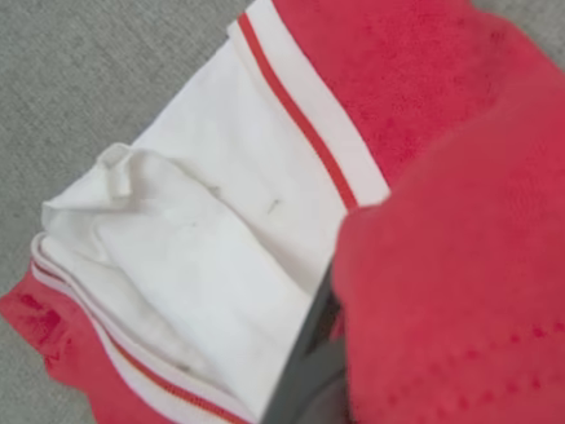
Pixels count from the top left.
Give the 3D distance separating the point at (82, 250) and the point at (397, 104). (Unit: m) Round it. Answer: 0.10 m.
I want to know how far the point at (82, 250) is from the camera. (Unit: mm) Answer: 196 mm.
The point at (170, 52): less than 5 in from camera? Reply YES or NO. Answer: NO.
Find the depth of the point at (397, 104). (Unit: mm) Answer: 166 mm.
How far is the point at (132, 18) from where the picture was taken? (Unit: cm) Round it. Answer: 23 cm.
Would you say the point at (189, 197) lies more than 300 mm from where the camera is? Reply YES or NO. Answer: NO.
